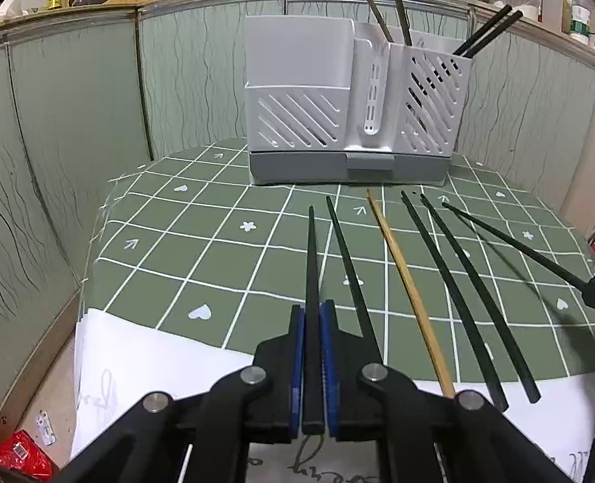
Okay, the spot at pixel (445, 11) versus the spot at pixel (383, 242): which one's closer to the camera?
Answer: spot at pixel (383, 242)
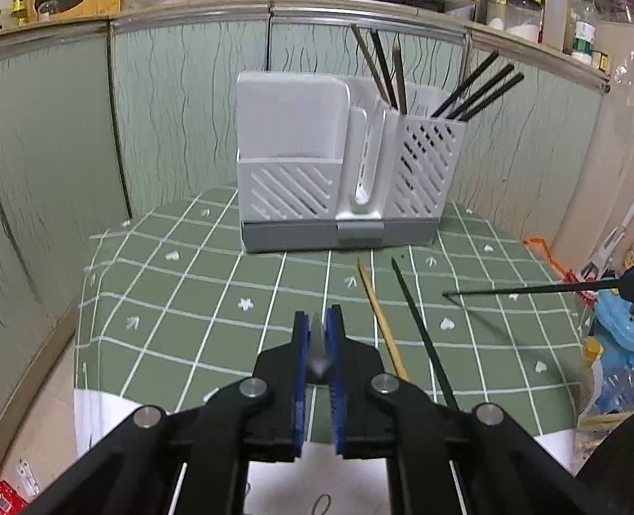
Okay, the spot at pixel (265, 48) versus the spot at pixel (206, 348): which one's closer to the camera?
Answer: spot at pixel (206, 348)
